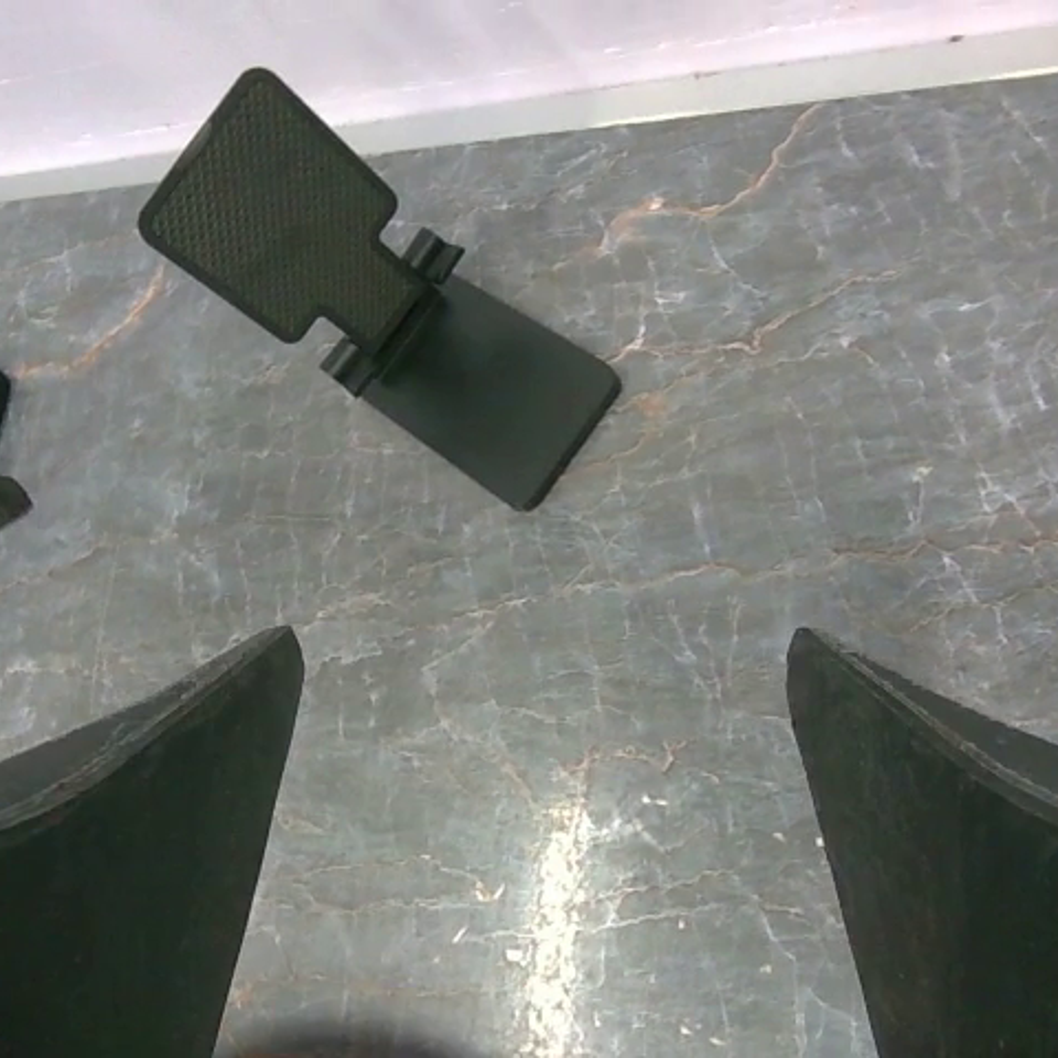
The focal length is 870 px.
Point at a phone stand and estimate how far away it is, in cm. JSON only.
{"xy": [265, 210], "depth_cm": 29.5}
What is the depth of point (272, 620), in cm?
38.5
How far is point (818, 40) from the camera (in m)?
0.37
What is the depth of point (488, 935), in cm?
31.7
